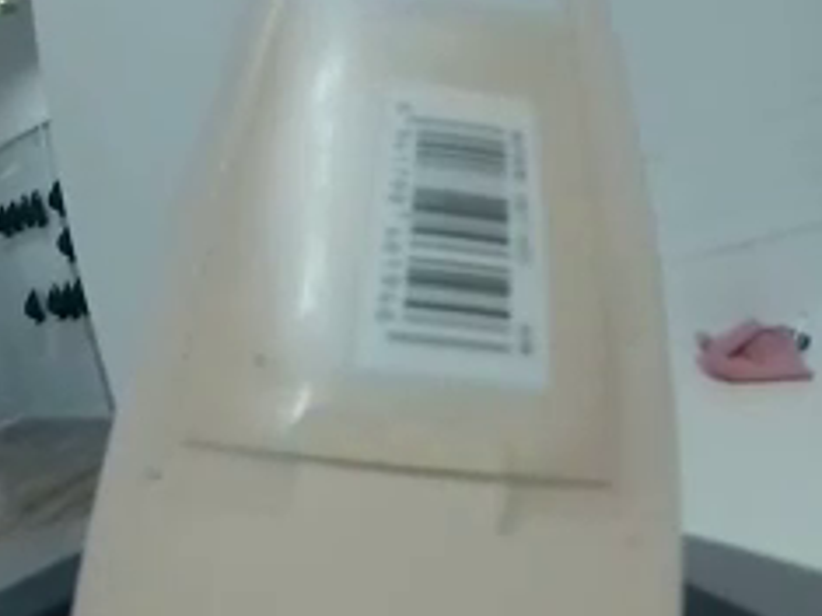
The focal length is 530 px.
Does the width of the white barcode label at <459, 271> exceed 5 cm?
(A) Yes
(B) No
B
